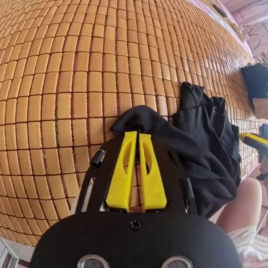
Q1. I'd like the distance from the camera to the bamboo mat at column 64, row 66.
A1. 15.0 centimeters from the camera.

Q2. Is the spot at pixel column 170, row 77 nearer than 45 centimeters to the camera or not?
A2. yes

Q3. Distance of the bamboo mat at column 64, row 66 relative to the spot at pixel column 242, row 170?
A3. They're about 61.4 centimeters apart.

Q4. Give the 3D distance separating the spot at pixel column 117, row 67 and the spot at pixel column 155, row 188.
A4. About 18.8 centimeters apart.

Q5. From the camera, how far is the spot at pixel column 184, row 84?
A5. Estimated at 21.8 centimeters.

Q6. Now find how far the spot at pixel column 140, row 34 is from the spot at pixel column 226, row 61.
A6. About 37.7 centimeters.

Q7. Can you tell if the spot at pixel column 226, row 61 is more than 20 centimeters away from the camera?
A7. yes

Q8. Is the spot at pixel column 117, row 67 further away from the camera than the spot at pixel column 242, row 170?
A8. no

